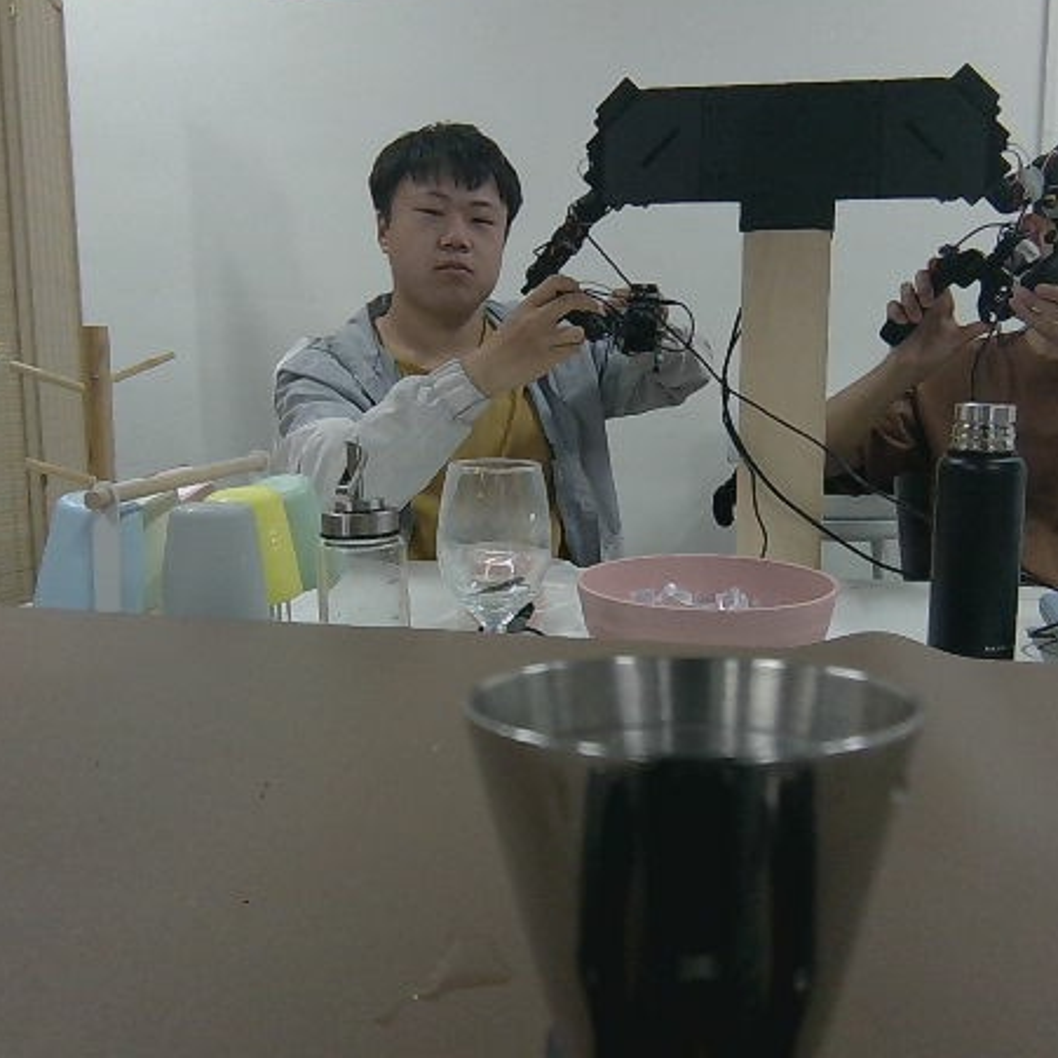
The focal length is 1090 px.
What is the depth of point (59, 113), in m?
2.068
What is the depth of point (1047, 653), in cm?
97.5
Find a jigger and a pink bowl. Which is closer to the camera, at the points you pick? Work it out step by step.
Jigger: pixel (693, 805), depth ≈ 19.9 cm
Pink bowl: pixel (765, 622), depth ≈ 73.6 cm
Depths: 19.9 < 73.6
Answer: jigger
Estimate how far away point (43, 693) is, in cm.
53.3
